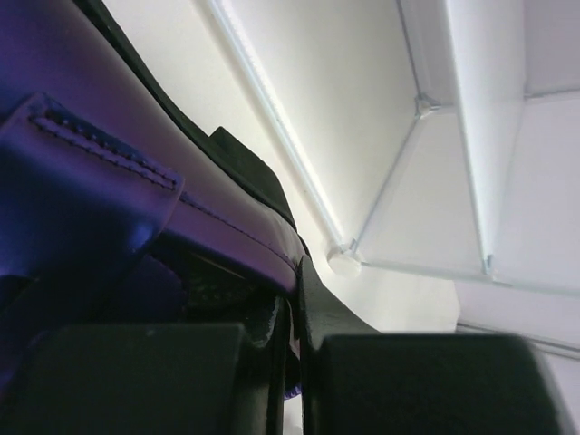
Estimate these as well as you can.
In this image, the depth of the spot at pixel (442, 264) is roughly 33.3 centimeters.
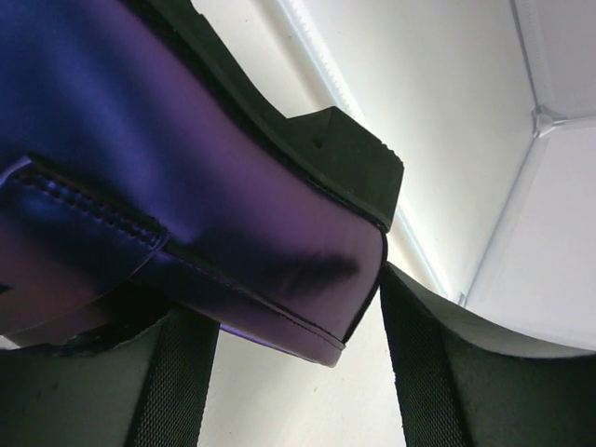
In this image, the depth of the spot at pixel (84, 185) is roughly 7.0 centimeters.
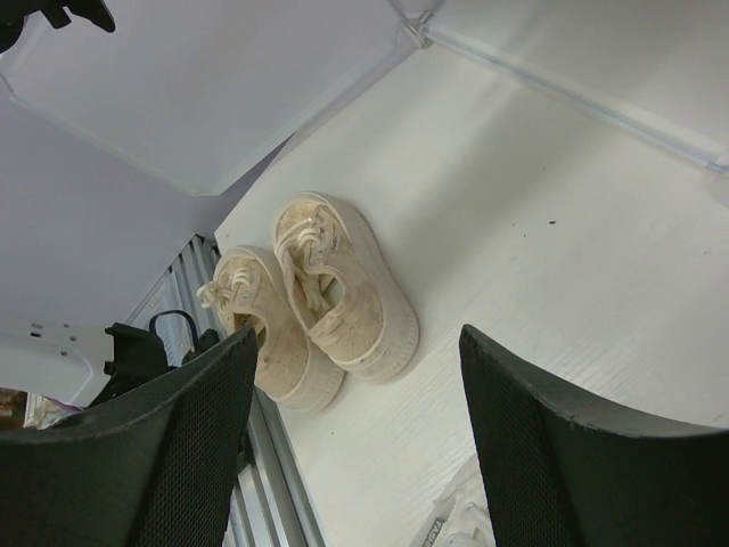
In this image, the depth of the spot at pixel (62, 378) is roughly 39.1 centimeters.
